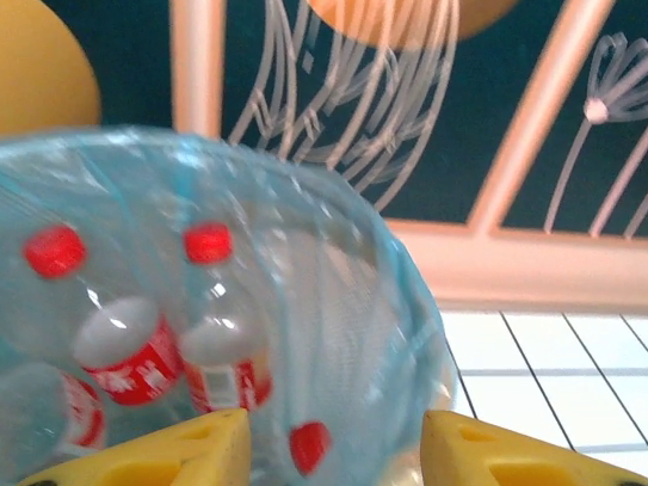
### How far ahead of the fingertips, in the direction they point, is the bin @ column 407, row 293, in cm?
11.4cm

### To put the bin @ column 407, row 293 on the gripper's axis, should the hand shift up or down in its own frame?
down

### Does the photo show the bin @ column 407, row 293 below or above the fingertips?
above

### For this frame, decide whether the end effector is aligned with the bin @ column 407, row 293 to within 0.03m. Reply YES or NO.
NO

